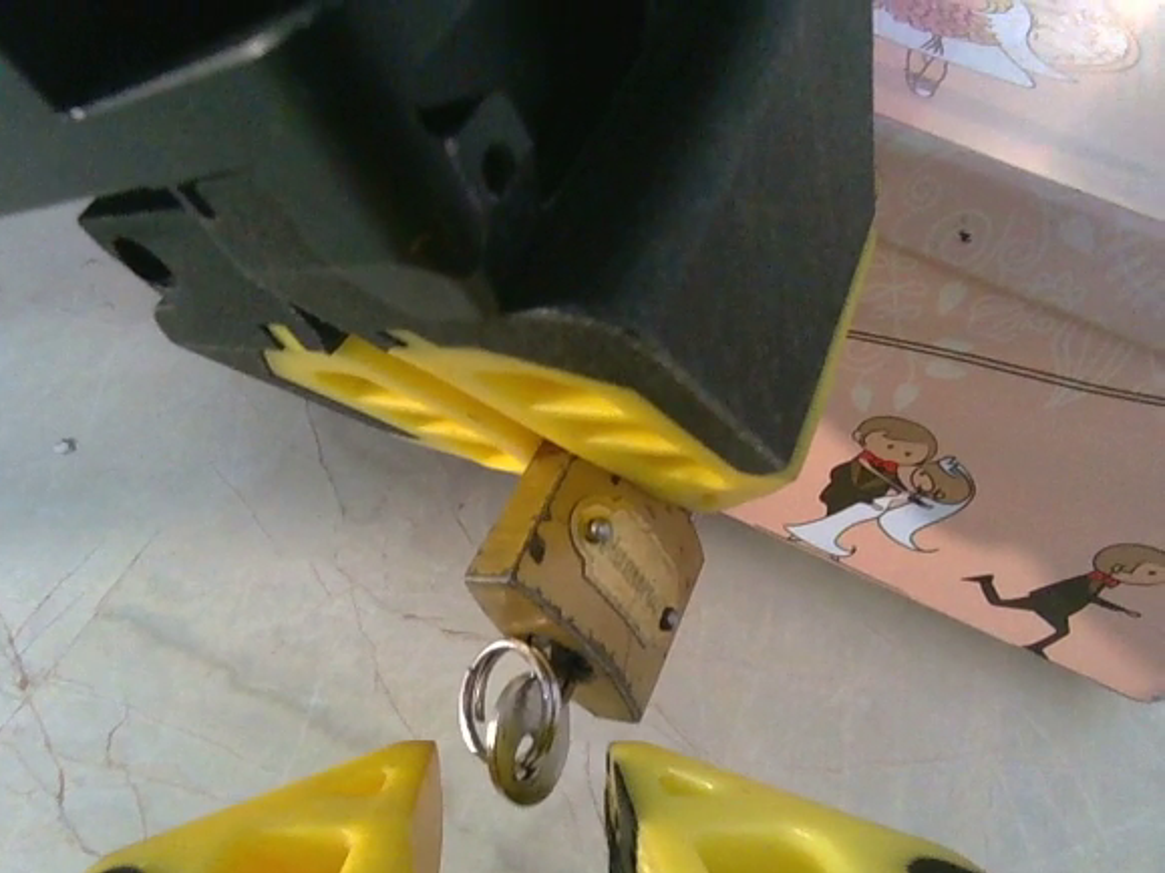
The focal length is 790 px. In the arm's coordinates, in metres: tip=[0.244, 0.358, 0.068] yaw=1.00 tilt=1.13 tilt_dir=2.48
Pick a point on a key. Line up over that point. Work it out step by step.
Key: pixel (526, 735)
Where the gripper would land: (524, 783)
Offset right in the picture ≈ -0.001 m
Offset up in the picture ≈ 0.004 m
Picture right, in the arm's axes = (cos(yaw), sin(yaw)) = (cos(1.00), sin(1.00)) = (0.540, 0.841)
Picture up, in the arm's axes = (-sin(yaw), cos(yaw)) = (-0.841, 0.540)
Move = offset right × picture right + offset up × picture up = -0.001 × (0.540, 0.841) + 0.004 × (-0.841, 0.540) = (-0.004, 0.001) m
Target = tip + move = (0.244, 0.358) + (-0.004, 0.001) = (0.240, 0.359) m
Distance to move = √((-0.004)² + 0.001²) = 0.004 m
Lined up to begin with (within 0.02 m)? 0.004 < 0.02, so yes
